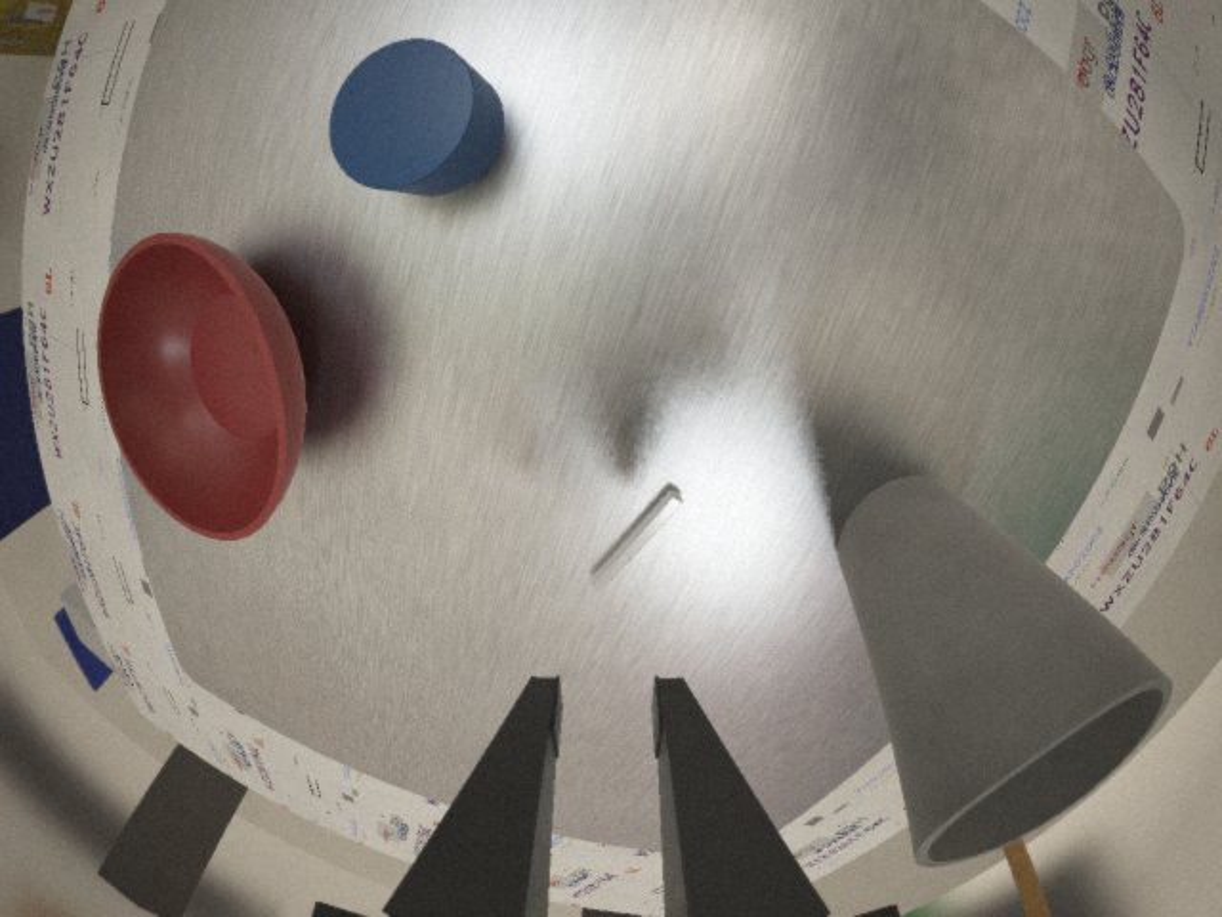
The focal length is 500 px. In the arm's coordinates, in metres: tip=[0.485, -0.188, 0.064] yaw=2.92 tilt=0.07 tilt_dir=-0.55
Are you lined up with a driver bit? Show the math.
Driver bit: pixel (636, 539)
Spot straight below the gripper: (619, 562)
Offset right in the image: about 0.006 m
Offset up in the image: about 0.009 m
Image right, in the arm's axes = (cos(yaw), sin(yaw)) = (cos(2.92), sin(2.92)) = (-0.976, 0.220)
Image up, in the arm's axes = (-sin(yaw), cos(yaw)) = (-0.220, -0.976)
Move = offset right * image right + offset up * image up = 0.006 * (-0.976, 0.220) + 0.009 * (-0.220, -0.976) = (-0.008, -0.007) m
New position = tip + move = (0.485, -0.188) + (-0.008, -0.007) = (0.477, -0.195) m
Length of the move = sqrt((-0.008)^2 + (-0.007)^2) = 0.011 m
Lined up (within 0.02 m)? 0.011 < 0.02, so yes
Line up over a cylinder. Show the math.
Cylinder: pixel (415, 121)
Spot straight below the gripper: (619, 562)
Offset right in the image: about -0.046 m
Offset up in the image: about 0.127 m
Image right, in the arm's axes = (cos(yaw), sin(yaw)) = (cos(2.92), sin(2.92)) = (-0.976, 0.220)
Image up, in the arm's axes = (-sin(yaw), cos(yaw)) = (-0.220, -0.976)
Move = offset right * image right + offset up * image up = -0.046 * (-0.976, 0.220) + 0.127 * (-0.220, -0.976) = (0.017, -0.134) m
New position = tip + move = (0.485, -0.188) + (0.017, -0.134) = (0.502, -0.322) m
Length of the move = sqrt(0.017^2 + (-0.134)^2) = 0.135 m
Lined up before moving (within 0.02 m)? 0.135 >= 0.02, so no
